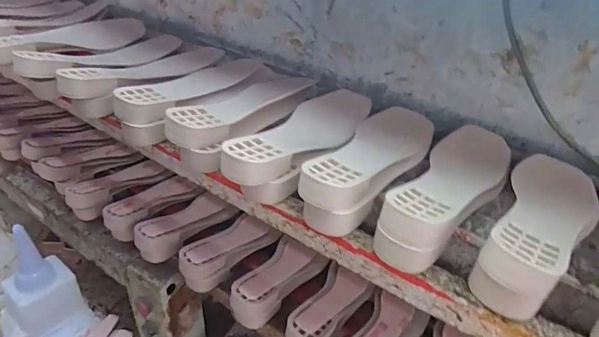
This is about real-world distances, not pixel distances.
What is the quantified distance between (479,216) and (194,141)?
294 mm

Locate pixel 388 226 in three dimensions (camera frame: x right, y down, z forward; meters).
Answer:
(0.074, 0.048, 0.323)

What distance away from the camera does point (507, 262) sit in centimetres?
27.9

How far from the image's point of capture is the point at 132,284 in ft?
2.210

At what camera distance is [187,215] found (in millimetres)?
670

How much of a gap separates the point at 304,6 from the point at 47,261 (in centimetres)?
73.9

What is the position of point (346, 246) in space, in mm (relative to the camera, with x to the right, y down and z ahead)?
(43, 72, 359)

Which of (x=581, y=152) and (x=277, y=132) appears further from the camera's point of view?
(x=581, y=152)

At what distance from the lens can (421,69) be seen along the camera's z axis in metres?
0.591

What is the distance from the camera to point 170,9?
824 mm

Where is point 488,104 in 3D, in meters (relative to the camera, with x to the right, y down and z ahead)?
(0.264, -0.090, 0.548)

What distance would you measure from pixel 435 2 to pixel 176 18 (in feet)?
1.828

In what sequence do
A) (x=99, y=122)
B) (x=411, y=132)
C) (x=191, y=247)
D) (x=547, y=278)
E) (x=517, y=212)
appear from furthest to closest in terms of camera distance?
(x=191, y=247)
(x=99, y=122)
(x=411, y=132)
(x=517, y=212)
(x=547, y=278)

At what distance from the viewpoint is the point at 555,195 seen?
0.379m

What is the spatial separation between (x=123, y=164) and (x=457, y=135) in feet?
2.145

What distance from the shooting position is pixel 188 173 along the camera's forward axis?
45.9cm

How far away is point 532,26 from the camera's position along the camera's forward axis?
47.5 cm

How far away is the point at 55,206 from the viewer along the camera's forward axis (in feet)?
2.527

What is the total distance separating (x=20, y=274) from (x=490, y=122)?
0.907 m

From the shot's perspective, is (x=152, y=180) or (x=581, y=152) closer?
(x=581, y=152)

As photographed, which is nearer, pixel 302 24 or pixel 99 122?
pixel 99 122

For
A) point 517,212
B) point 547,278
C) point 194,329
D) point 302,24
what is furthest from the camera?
point 194,329

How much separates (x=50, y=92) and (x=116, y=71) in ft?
0.354
